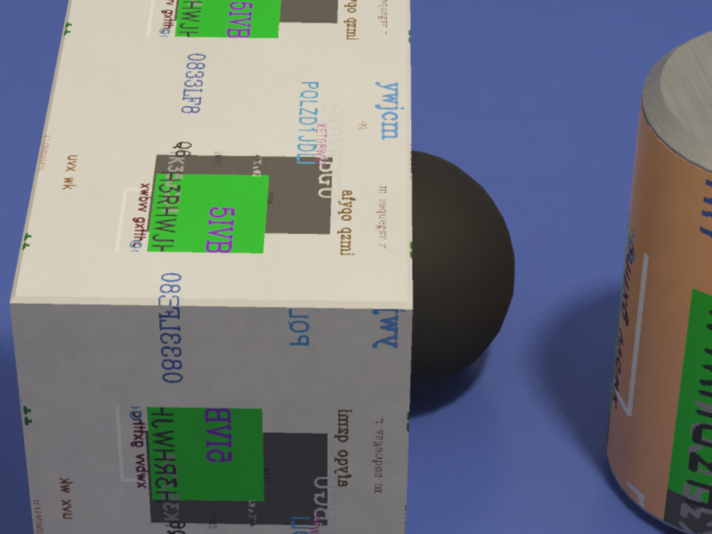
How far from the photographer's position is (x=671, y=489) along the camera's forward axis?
2.015 feet

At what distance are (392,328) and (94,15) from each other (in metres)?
0.10

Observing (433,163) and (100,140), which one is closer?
(100,140)

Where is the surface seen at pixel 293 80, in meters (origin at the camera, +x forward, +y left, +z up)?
(0.411, 0.011, 0.032)

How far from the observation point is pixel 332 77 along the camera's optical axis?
41.2cm

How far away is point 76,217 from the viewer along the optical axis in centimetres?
38.1

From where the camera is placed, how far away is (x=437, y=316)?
2.057 ft

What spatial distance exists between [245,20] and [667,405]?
214 mm

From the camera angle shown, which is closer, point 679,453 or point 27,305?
point 27,305

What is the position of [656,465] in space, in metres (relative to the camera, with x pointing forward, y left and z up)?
(0.614, -0.077, -0.050)

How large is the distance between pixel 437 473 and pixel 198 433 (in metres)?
0.27

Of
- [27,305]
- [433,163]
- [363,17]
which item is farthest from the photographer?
[433,163]

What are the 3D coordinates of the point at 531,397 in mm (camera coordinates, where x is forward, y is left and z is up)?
(666, -49, -36)

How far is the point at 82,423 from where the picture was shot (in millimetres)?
381

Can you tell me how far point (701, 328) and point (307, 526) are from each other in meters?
0.21

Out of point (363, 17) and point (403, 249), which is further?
point (363, 17)

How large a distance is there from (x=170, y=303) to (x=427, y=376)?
280mm

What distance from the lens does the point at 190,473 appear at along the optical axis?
0.39 metres

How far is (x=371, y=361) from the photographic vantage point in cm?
37.2

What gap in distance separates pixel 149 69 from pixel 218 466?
0.237 feet

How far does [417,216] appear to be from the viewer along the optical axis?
0.63 meters

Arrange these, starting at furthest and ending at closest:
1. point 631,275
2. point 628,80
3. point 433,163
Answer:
point 628,80 > point 433,163 > point 631,275

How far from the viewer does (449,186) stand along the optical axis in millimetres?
636
